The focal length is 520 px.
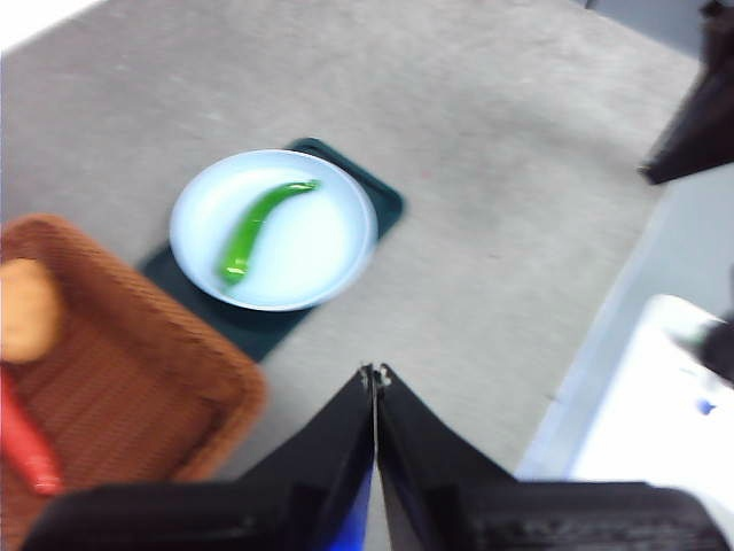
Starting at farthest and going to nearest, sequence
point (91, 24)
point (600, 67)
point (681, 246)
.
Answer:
1. point (600, 67)
2. point (91, 24)
3. point (681, 246)

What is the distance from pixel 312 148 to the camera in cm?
63.7

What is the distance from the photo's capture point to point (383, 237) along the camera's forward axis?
58.0 cm

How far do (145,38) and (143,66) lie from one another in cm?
5.6

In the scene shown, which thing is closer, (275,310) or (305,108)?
(275,310)

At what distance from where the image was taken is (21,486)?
405 mm

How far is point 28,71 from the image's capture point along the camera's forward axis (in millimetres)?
661

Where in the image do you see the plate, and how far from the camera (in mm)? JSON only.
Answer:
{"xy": [334, 257], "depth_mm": 558}

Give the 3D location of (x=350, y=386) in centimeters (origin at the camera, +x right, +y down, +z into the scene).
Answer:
(-0.6, 2.5, 11.6)

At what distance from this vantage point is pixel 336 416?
0.331 feet

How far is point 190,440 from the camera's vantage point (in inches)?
17.45

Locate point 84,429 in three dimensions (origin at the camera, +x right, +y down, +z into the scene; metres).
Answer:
(-0.244, 0.129, 0.438)

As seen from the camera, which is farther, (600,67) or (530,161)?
(600,67)

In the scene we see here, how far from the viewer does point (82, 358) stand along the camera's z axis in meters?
0.469

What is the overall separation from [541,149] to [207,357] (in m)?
0.487

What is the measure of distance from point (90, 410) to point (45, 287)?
0.369ft

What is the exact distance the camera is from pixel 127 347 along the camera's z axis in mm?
479

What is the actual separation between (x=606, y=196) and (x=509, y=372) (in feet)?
0.915
